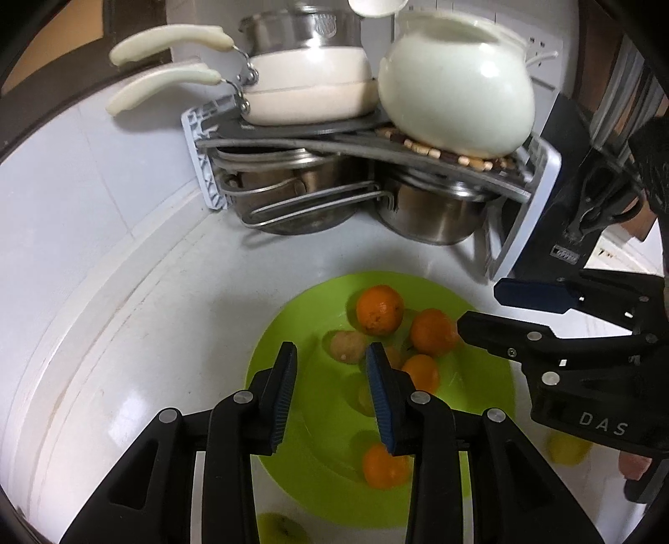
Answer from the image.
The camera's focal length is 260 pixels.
Q: What's nearer the camera in this picture, the lime-green plate near <473, 398> or the white teapot near <456, 92>? Reply in plain English.
A: Looking at the lime-green plate near <473, 398> and the white teapot near <456, 92>, the camera sits closer to the white teapot.
Q: What depth would a depth sensor at the camera report for the brown kiwi near <348, 345>? Report lengths in m. A rough figure will do. Reply in plain English.
A: From the lens, the brown kiwi near <348, 345> is about 0.20 meters away.
Q: What's the camera's distance to pixel <225, 104>? Report lengths in m. A rough figure will do. Reply in plain English.
A: From where the picture was taken, pixel <225, 104> is about 0.27 meters away.
Q: How much more distant than pixel <298, 444> is pixel <299, 400>? Report lengths in m. A rough figure will do. Reply in plain English.
A: Along the optical axis, pixel <299, 400> is offset behind pixel <298, 444> by 0.03 meters.
Q: How distant is the lime-green plate near <473, 398> from pixel <340, 134>? Report lengths in m. A rough figure will do. Reply in plain English.
A: The vector from pixel <340, 134> to the lime-green plate near <473, 398> has a length of 0.27 meters.
